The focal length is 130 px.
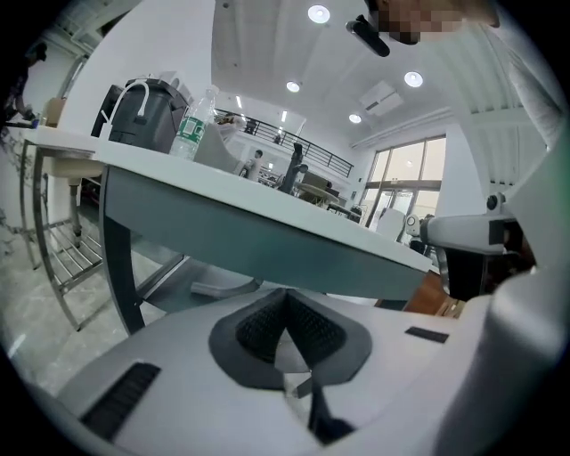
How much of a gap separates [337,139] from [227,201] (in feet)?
23.454

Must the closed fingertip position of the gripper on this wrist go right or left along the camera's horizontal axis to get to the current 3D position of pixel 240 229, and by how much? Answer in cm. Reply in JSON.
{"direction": "left", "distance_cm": 5.9}

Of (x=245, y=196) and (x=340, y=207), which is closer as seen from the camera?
(x=245, y=196)

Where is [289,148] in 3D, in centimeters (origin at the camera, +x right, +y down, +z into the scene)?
(17.0, -345.1, 544.4)

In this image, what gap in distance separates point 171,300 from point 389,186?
6.178m

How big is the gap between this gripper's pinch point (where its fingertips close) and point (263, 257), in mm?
58

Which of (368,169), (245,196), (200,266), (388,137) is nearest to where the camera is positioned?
(245,196)

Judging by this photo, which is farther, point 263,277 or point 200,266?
point 200,266

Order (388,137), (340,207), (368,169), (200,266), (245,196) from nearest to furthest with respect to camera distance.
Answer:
(245,196) < (200,266) < (340,207) < (388,137) < (368,169)

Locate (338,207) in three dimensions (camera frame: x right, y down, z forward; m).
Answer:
(1.027, -0.351, 2.456)

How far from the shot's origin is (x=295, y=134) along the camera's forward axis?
17.579ft

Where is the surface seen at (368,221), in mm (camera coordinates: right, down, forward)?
(3389, -203, 4974)

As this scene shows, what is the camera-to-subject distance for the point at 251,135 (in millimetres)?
4954

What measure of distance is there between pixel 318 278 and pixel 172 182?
0.208 metres

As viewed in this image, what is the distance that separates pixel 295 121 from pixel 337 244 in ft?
22.452

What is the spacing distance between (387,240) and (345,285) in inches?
3.53

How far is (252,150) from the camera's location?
5160mm

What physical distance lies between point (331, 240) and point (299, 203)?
0.060 meters

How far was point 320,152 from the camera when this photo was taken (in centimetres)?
565.5

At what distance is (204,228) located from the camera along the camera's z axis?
143 millimetres

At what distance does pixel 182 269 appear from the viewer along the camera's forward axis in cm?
39.9

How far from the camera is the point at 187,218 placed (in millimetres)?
139

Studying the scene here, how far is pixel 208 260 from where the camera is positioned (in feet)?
0.484

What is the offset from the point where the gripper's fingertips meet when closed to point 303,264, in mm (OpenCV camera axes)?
(14, -8, 48)

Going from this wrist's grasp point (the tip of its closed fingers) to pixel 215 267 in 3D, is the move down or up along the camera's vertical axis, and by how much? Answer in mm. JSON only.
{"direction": "down", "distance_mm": 116}

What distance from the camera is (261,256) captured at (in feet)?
0.504

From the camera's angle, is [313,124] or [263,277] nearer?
[263,277]
